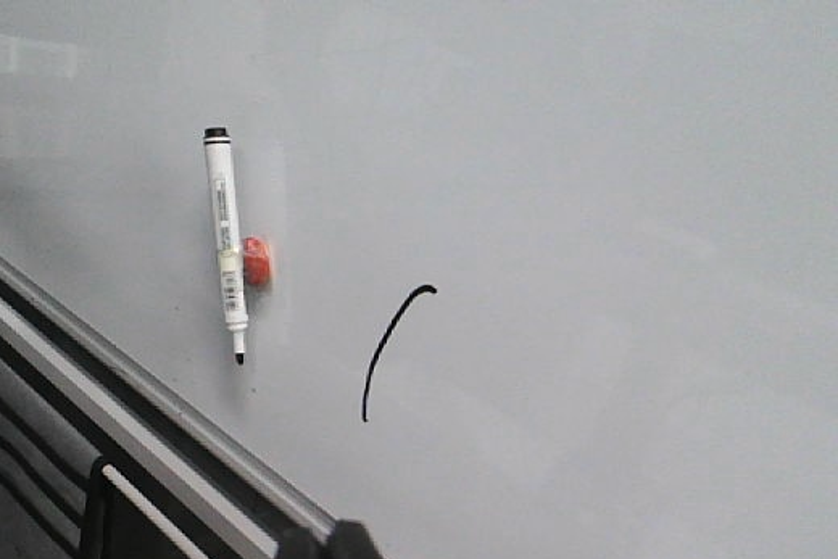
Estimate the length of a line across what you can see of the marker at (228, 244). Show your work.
Real size ~ 13.4 cm
Endpoints: (215, 127), (242, 362)
Apparent size = sqrt((242 - 215)**2 + (362 - 127)**2) = 237 px
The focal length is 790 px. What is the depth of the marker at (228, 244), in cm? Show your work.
Depth = focal length * real size / apparent size = 790 * 13.4 / 237 = 44.7 cm
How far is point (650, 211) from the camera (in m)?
0.306
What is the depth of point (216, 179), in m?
0.442
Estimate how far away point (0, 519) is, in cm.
78.8
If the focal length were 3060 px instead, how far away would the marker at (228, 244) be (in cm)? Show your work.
Depth = focal length * real size / apparent size = 3060 * 13.4 / 237 = 173.0 cm
